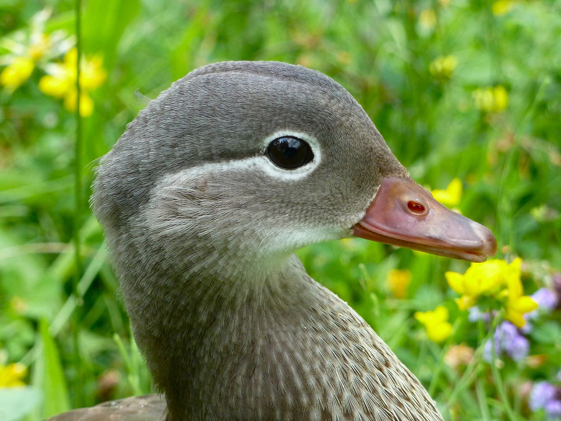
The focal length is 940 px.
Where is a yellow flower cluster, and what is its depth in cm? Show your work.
Position in the image: (493, 288)
Endpoints: (446, 272), (536, 303)
Apparent size = √((536 − 446)² + (303 − 272)²) = 95 px
True size ≈ 2.3 cm
Depth = focal length × true size ÷ apparent size = 940 × 2.3 ÷ 95 = 22.8 cm
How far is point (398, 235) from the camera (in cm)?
20.7
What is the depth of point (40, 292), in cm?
32.9
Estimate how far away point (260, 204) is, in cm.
20.6
